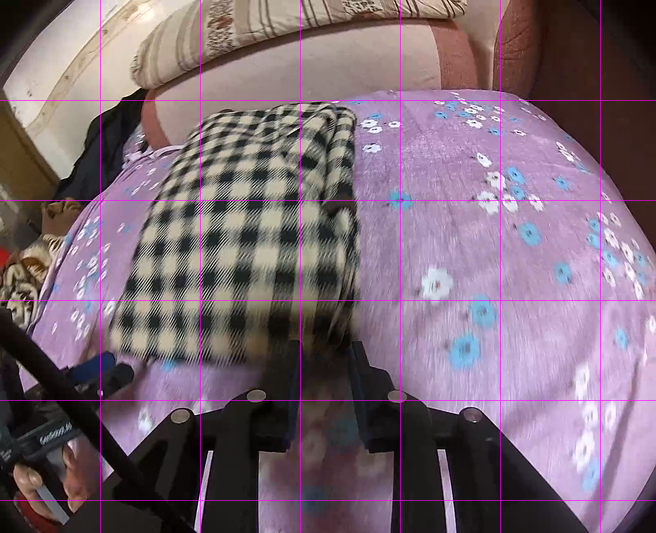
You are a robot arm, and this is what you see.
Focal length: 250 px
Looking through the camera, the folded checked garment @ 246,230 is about 6.3 in away.
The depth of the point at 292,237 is 6.1 in.
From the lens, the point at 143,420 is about 5.9 in away.
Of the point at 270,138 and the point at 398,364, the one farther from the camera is the point at 270,138.
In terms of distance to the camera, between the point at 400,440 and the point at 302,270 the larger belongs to the point at 302,270.
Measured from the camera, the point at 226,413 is 2.6 in away.
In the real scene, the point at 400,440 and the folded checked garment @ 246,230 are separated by 5.8 in, point to point.
